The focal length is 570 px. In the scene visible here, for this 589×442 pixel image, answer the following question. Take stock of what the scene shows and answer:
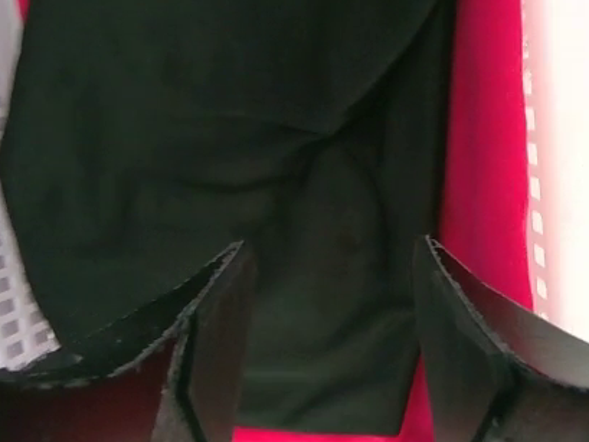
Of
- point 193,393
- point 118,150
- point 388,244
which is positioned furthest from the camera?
point 118,150

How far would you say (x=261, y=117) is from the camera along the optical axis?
22.9 cm

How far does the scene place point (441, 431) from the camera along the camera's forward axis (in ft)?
0.373

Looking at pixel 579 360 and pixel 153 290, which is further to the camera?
pixel 153 290

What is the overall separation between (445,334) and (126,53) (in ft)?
0.623

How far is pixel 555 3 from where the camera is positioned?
0.230 m

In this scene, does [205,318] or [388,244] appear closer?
[205,318]

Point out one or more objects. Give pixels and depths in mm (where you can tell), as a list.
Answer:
- magenta t-shirt (488, 121)
- black t-shirt (229, 49): 229 mm

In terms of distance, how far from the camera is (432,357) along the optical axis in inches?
4.81

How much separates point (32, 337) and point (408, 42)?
0.724 feet

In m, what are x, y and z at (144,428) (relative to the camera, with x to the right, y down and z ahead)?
(-0.018, 0.025, 0.071)

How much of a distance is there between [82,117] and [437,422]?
196 mm

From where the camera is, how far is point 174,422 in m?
0.083

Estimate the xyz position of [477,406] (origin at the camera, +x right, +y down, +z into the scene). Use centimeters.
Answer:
(2.7, 2.7, 8.3)

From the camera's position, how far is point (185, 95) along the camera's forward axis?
0.236 metres

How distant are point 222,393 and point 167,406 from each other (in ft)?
0.113

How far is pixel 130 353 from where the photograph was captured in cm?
8.0

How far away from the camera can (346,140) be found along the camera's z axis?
0.740 ft
